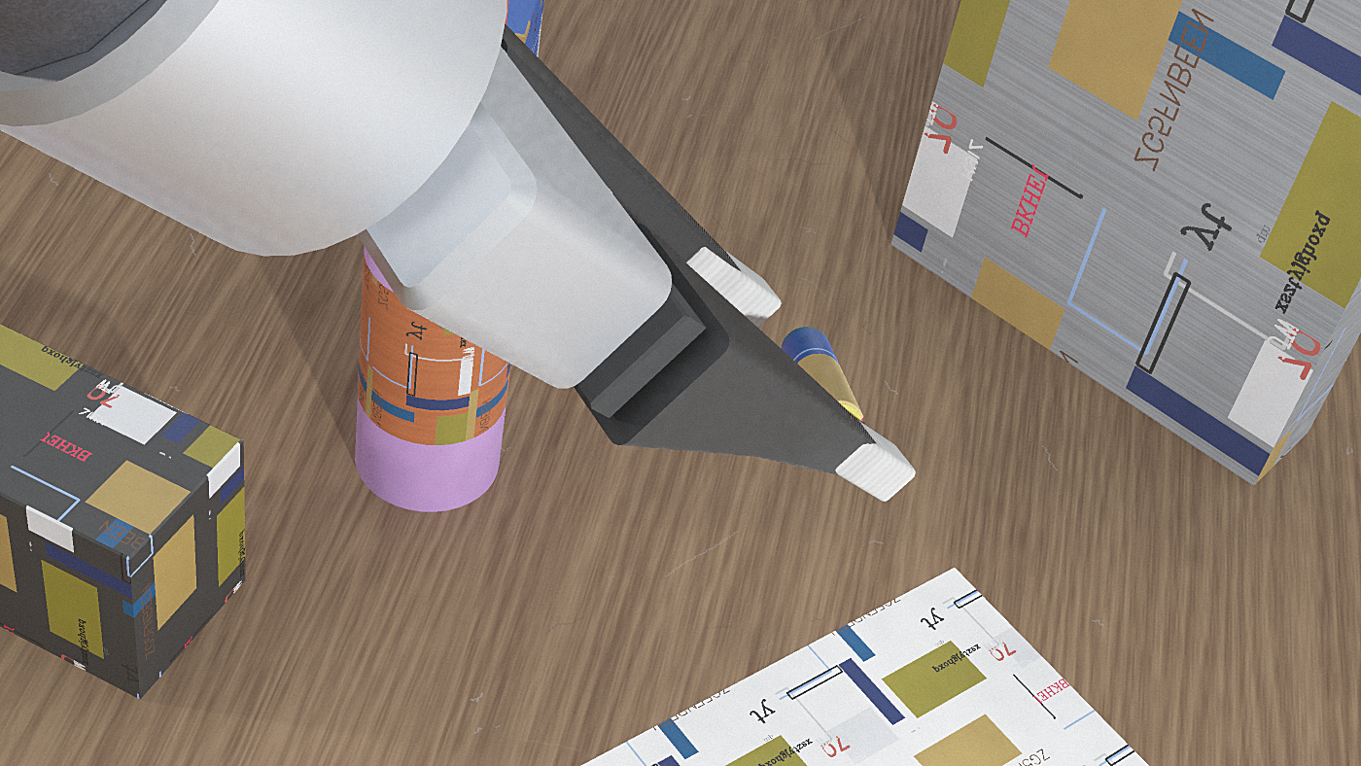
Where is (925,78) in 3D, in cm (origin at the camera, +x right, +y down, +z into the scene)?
(13.3, -16.5, 108.3)

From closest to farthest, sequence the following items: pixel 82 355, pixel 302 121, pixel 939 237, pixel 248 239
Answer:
pixel 302 121 < pixel 248 239 < pixel 82 355 < pixel 939 237

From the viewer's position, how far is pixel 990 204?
92.2 cm

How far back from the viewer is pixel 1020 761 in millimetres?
770

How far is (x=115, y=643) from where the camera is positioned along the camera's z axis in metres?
0.71

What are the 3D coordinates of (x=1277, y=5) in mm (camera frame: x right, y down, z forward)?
(231, -146, 775)

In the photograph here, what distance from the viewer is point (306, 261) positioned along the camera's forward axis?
0.91 metres

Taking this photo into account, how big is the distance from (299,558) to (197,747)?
0.311 feet

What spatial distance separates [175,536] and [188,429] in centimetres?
4.2

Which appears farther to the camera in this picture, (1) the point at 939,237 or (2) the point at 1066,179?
(1) the point at 939,237

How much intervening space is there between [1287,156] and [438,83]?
622 millimetres

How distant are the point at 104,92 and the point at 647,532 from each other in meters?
0.61

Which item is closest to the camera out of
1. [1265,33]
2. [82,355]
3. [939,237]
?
[1265,33]

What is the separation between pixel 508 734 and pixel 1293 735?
31.3 centimetres

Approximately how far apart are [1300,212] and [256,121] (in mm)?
654

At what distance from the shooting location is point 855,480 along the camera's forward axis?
0.38 meters

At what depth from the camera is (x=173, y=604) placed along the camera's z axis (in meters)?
0.72

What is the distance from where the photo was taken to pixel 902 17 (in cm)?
112.2

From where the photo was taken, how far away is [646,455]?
856 mm

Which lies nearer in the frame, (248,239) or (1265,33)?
(248,239)

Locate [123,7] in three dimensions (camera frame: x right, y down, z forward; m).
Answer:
(-0.061, -0.041, 0.218)

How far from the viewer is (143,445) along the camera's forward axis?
712 mm
